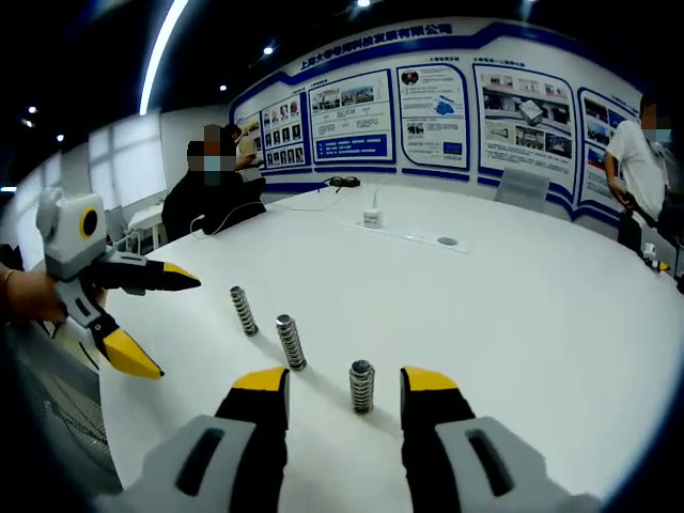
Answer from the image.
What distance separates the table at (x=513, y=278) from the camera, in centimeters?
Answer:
28
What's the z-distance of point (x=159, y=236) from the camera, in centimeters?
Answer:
148
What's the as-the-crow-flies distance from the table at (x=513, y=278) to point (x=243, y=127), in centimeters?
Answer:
467
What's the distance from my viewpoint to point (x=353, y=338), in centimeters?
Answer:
22
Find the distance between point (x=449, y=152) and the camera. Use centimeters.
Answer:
173
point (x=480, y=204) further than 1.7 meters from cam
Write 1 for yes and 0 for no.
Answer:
0
